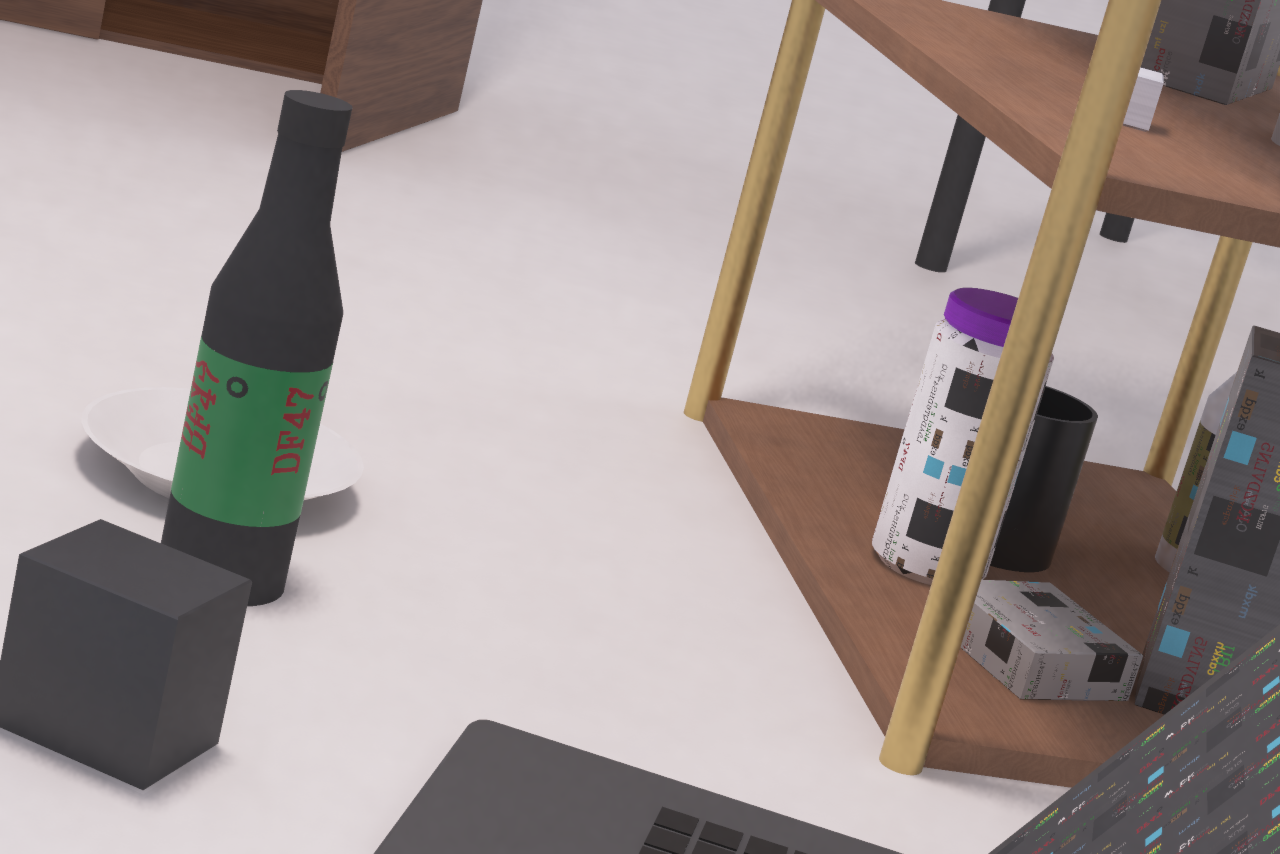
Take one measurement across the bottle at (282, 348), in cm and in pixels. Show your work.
Physical span ≈ 5.9 cm
Endpoints: (202, 332), (333, 359)
Span in the image = √((333 − 202)² + (359 − 332)²) = 134 px
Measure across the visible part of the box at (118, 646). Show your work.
Physical span ≈ 9.3 cm
Endpoints: (93, 768), (142, 536)
Span in the image = √((142 − 93)² + (768 − 536)²) = 237 px
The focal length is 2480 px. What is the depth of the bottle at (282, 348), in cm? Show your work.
Depth = focal length × physical span ÷ span in the image = 2480 × 5.9 ÷ 134 = 109.2 cm
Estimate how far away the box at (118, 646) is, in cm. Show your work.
Depth = focal length × physical span ÷ span in the image = 2480 × 9.3 ÷ 237 = 97.3 cm
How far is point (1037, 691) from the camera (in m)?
1.214
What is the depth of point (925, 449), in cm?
131.3
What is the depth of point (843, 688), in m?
1.210
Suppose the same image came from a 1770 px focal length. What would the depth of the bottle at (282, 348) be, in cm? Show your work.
Depth = focal length × physical span ÷ span in the image = 1770 × 5.9 ÷ 134 = 77.9 cm
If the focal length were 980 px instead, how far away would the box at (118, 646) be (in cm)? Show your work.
Depth = focal length × physical span ÷ span in the image = 980 × 9.3 ÷ 237 = 38.5 cm
